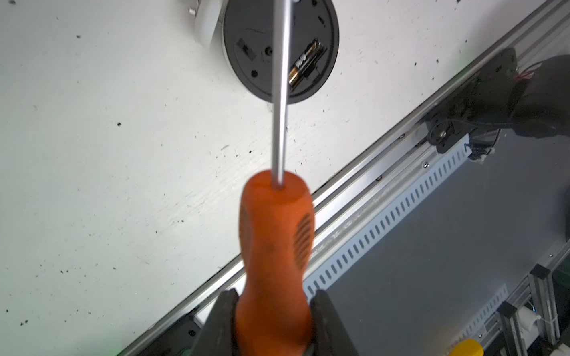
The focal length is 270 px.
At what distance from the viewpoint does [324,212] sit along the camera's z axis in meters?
0.383

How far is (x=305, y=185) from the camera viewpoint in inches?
3.06

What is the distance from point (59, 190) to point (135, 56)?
0.139 metres

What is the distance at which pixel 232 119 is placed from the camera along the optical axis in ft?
0.970

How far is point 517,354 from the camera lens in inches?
27.47

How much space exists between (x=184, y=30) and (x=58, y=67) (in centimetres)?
11.3

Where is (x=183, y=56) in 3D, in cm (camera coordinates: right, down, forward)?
(-10.2, -11.5, 25.8)

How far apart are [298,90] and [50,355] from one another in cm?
36.5

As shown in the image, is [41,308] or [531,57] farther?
[531,57]

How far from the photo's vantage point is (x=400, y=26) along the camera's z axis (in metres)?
0.348

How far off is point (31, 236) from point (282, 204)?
30.5 centimetres

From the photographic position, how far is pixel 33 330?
0.917ft

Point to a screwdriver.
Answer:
(274, 238)

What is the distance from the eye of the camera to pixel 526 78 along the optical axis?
14.27 inches

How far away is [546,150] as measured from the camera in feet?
1.858

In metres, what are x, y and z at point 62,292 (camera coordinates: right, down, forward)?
(-0.227, 0.108, 0.280)

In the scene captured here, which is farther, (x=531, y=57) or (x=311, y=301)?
(x=531, y=57)

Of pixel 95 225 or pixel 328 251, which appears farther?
pixel 328 251
